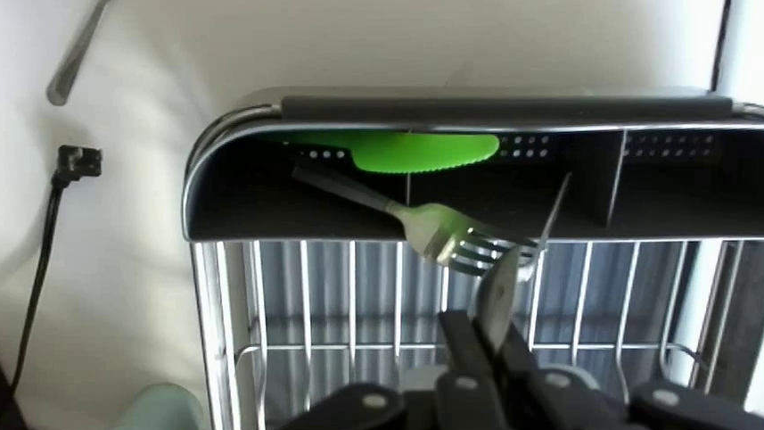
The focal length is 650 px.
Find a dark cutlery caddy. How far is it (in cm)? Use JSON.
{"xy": [691, 167], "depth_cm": 36.4}
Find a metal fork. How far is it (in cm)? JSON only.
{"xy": [453, 238], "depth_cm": 29.6}
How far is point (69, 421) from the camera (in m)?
0.531
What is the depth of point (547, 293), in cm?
44.2
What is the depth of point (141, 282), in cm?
48.2
